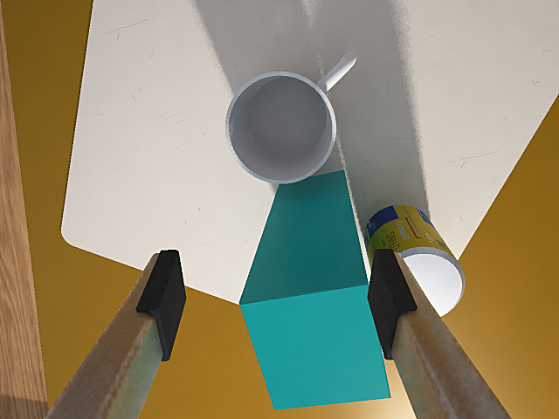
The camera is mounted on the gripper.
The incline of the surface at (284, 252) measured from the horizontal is 90°.
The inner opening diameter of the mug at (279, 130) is 87 mm.
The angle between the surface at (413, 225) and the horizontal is 90°.
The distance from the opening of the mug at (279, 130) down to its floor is 74 mm.
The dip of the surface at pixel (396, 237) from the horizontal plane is 90°.
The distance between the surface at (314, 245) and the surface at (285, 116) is 180 mm.
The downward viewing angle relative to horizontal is 68°.
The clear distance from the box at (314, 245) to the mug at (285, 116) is 19 mm.
